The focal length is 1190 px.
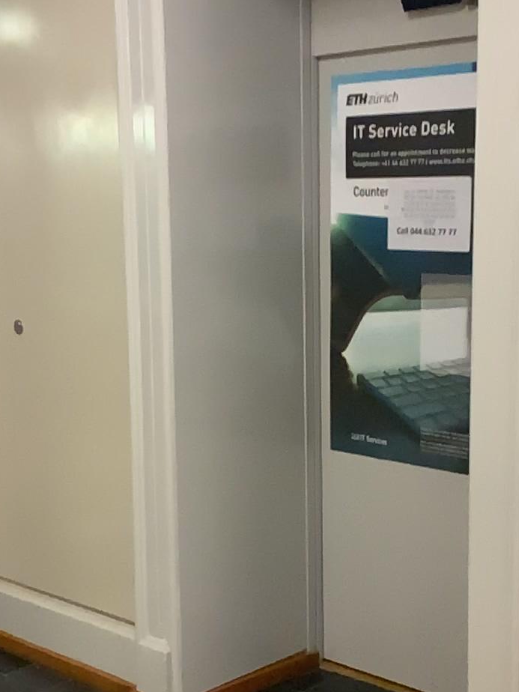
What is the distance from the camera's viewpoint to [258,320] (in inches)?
145

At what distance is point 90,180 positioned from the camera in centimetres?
357

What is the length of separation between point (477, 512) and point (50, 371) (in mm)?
1637

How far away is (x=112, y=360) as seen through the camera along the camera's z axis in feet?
11.7

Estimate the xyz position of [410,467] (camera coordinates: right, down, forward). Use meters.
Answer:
(0.46, 0.37, 3.64)

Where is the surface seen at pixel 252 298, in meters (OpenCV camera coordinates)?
(-0.02, -0.14, 3.66)

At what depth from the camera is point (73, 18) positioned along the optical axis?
11.6 feet

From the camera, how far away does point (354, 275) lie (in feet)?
12.3

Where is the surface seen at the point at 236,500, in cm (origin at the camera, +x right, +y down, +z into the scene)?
(-7, 48, 369)

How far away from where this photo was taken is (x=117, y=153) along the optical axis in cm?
344

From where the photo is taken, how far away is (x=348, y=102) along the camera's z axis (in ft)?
12.0

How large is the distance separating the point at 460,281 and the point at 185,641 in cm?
134

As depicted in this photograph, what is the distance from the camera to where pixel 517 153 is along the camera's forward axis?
252cm

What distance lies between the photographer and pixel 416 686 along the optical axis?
146 inches
